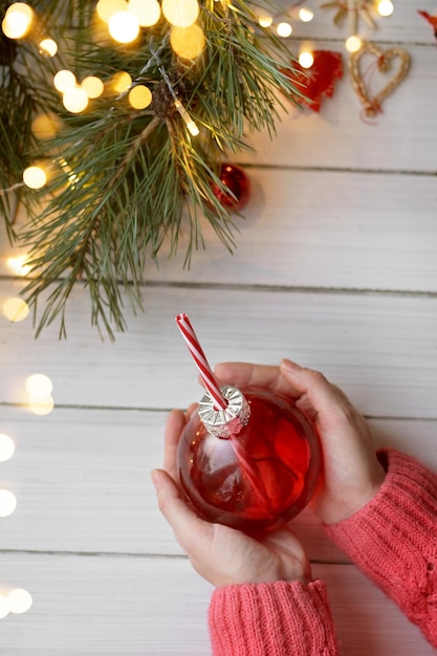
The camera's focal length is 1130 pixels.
Operator: How far should the jaws open to grab the drink inside ornament at pixel [252, 465]? Answer in millimeters. Leave out the unit.
Robot: 99
Operator: Between the wicker heart ornament at pixel [379, 67] and the silver ornament cap, what's closest to the camera?
Robot: silver ornament cap
Operator: Looking at the picture, what's the actual width of the wicker heart ornament at pixel [379, 67]? Answer in millimeters. Leave out the unit.
Robot: 44
Operator: How wide does the small red ornament ball at pixel [234, 187] measure? Answer in millimeters. Leave out the unit.
Robot: 38
Operator: check: width of the silver ornament cap < 20 millimeters? Write 1 for yes and 0 for no.
Robot: 0
Operator: How much is the width of the candy cane striped straw? Answer in millimeters. Leave out the unit.
Robot: 7
Operator: distance camera the drink inside ornament at pixel [252, 465]
Answer in millimeters. Leave out the unit.
Robot: 759
